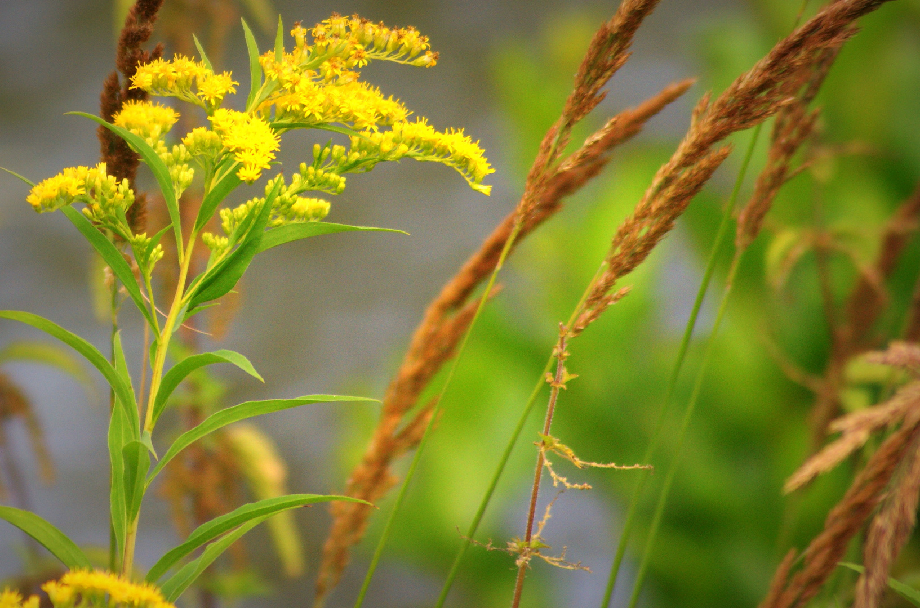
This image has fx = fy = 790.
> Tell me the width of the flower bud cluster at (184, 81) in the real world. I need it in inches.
About 0.5 inches.
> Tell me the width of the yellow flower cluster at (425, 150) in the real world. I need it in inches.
About 0.5 inches.
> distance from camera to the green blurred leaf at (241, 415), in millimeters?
About 251 millimeters.
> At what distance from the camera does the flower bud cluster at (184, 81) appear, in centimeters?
About 25.0 centimeters.
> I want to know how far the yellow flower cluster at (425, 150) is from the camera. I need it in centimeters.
About 27.2 centimeters.
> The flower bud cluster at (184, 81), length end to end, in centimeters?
About 3.2 centimeters.
